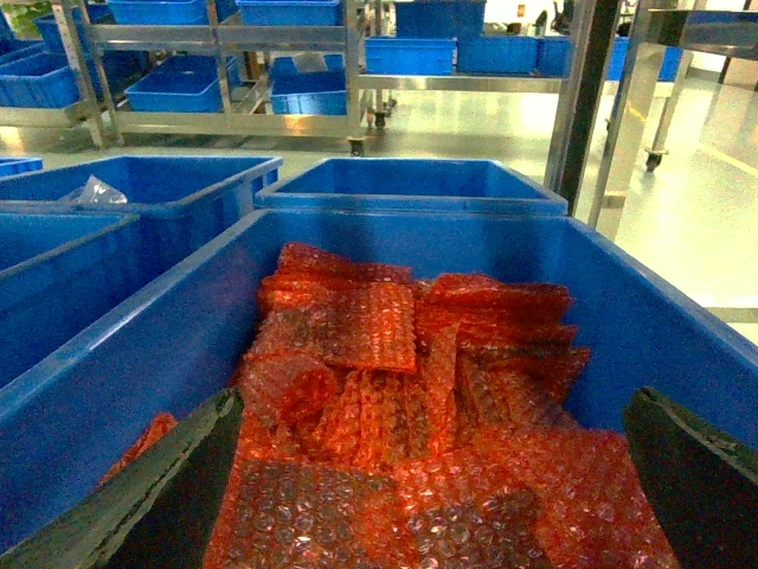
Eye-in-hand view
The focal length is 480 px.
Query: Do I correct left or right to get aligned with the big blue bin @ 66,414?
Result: left
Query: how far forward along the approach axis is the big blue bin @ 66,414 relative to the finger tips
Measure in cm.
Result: 7.9
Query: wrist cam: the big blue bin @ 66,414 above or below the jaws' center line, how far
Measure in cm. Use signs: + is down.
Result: +8.4
